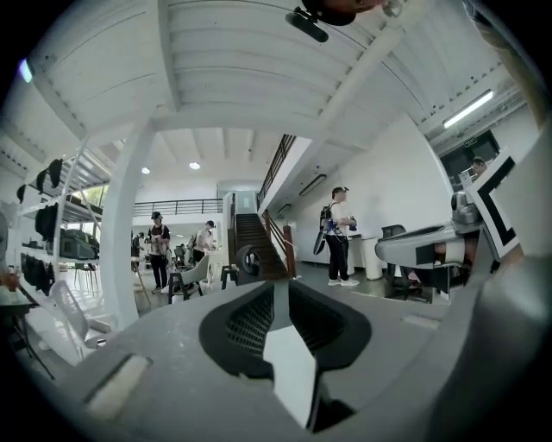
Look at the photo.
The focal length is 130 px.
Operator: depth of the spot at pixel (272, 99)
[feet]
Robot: about 4.4 feet
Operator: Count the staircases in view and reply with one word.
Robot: One
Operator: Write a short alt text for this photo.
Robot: Fisheye view of a white-walled workshop with people
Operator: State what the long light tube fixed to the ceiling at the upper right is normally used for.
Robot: Lighting the room
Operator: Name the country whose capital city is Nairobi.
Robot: Kenya
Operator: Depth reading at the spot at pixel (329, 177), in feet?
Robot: about 10.8 feet
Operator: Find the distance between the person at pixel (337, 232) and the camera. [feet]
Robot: about 6.7 feet
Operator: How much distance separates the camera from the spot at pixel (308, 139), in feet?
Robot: about 6.4 feet
